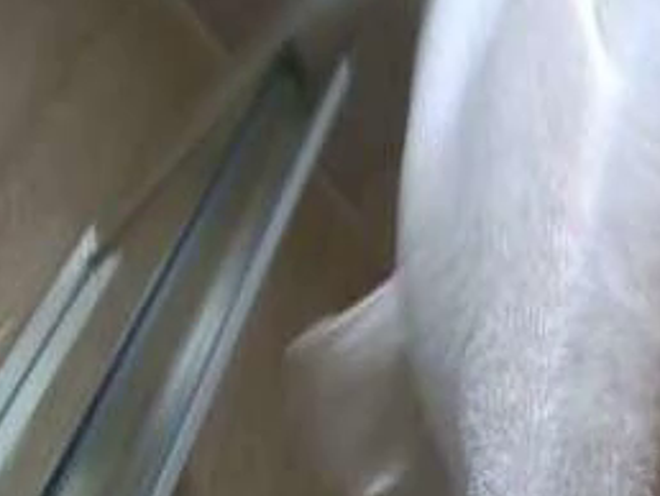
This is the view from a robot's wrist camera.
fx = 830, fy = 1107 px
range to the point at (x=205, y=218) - 63.4 centimeters
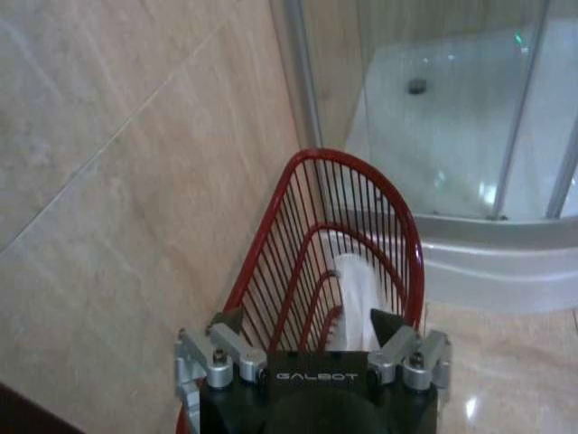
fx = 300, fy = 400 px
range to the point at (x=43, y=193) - 21.0 centimeters
